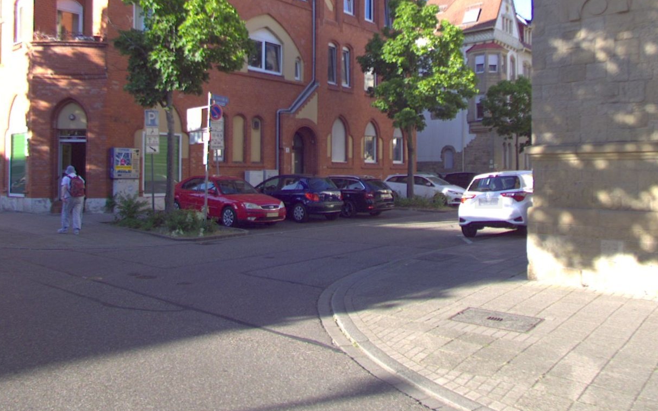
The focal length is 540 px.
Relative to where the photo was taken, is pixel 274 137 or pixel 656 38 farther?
pixel 274 137

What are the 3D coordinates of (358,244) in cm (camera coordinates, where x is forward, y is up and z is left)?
(1286, -87, -67)

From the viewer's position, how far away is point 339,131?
27.3 m

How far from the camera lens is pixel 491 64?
41708mm

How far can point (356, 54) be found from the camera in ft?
91.4

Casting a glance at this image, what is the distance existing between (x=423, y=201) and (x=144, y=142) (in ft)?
41.8

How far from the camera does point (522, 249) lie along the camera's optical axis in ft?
36.0

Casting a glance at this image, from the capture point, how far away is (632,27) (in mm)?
6304

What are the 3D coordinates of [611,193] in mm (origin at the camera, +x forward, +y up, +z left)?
(6607, 148, -3392)

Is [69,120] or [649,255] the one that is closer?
[649,255]

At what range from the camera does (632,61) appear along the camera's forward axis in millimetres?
6352

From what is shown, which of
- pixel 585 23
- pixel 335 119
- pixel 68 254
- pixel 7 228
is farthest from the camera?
pixel 335 119

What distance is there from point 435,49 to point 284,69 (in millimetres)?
6873

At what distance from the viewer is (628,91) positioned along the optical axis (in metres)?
6.41

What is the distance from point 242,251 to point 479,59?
116ft

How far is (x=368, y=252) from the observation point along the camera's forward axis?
1128cm

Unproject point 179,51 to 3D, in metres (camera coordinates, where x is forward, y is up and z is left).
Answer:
(14.73, 4.14, 4.16)

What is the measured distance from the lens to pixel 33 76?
58.2 feet

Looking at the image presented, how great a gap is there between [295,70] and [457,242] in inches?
575

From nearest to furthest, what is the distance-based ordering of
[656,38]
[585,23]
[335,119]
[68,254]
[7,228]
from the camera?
[656,38] < [585,23] < [68,254] < [7,228] < [335,119]

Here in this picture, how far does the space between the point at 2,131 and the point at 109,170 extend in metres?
5.06

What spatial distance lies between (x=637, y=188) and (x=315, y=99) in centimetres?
2017

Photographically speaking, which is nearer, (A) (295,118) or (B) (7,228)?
(B) (7,228)
